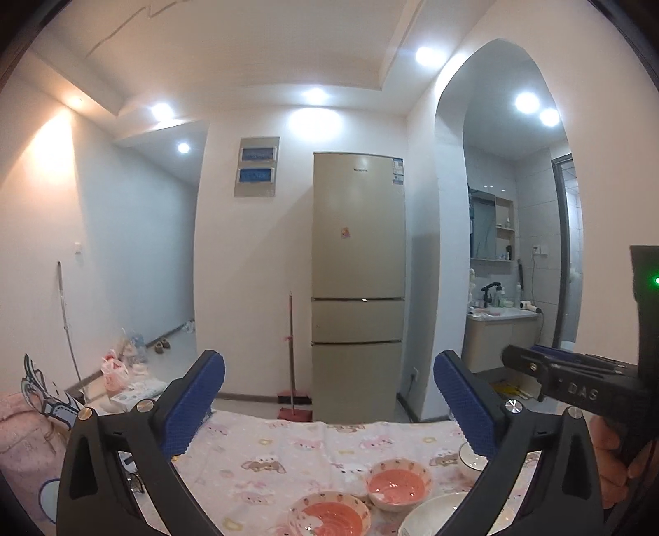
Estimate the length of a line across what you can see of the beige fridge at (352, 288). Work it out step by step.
Real size ≈ 50.9 cm
Edge pixels: (312, 288), (404, 288)
Apparent size = 404 − 312 = 92 px
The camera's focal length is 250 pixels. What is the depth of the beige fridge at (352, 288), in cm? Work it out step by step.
Depth = focal length × real size ÷ apparent size = 250 × 50.9 ÷ 92 = 138.3 cm
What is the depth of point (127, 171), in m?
2.005
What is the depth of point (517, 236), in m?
1.928
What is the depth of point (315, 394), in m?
1.367
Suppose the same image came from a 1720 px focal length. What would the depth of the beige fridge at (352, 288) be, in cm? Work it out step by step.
Depth = focal length × real size ÷ apparent size = 1720 × 50.9 ÷ 92 = 951.6 cm
